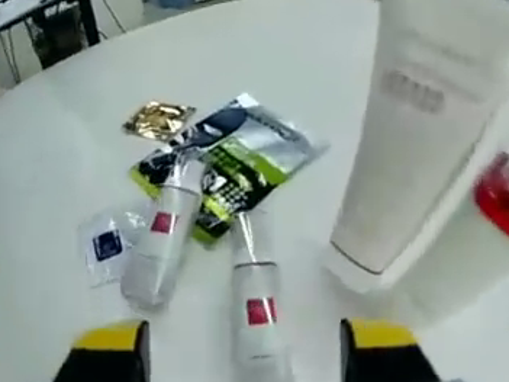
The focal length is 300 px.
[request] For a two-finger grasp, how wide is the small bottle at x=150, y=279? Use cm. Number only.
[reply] 2.7
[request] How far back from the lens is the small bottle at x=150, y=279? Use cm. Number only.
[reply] 16.6
